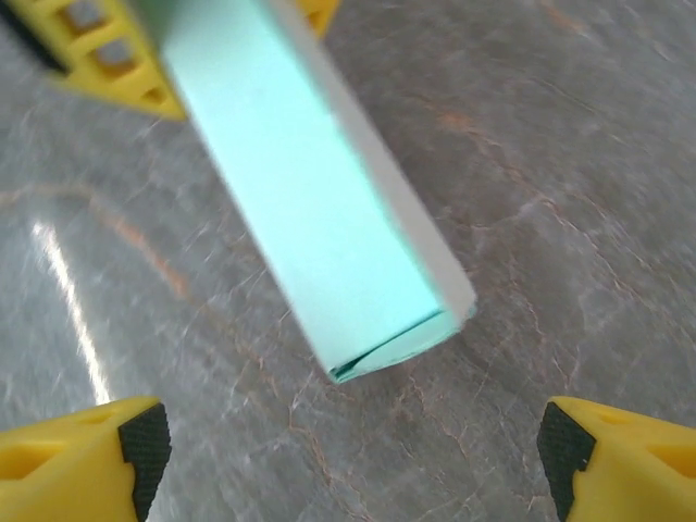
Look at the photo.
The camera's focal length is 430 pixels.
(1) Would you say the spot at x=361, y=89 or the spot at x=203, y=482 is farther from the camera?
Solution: spot at x=361, y=89
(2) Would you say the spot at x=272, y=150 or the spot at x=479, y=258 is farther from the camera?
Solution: spot at x=479, y=258
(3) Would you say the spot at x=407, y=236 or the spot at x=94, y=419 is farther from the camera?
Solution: spot at x=407, y=236
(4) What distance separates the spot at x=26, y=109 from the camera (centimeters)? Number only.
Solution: 22.0
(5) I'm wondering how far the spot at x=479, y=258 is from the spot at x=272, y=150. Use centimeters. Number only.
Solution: 14.2
